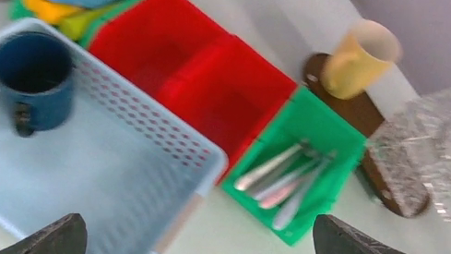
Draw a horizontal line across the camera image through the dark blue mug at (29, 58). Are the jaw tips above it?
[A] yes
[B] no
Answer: [B]
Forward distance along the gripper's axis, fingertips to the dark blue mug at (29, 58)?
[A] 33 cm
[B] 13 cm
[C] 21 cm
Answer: [A]
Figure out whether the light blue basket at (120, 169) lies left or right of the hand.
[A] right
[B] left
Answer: [B]
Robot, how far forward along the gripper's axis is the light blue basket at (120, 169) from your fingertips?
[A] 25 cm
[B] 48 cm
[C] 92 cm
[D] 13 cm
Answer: [A]
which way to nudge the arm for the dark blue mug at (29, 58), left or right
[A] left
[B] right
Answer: [A]
